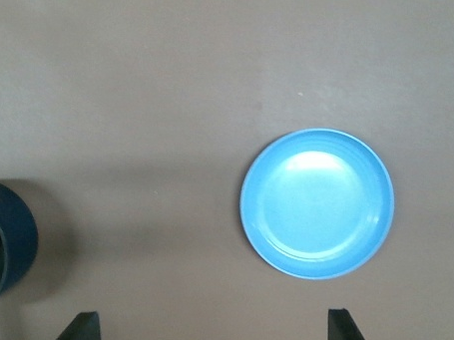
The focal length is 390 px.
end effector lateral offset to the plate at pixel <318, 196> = 12cm right
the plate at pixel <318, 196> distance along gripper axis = 35cm
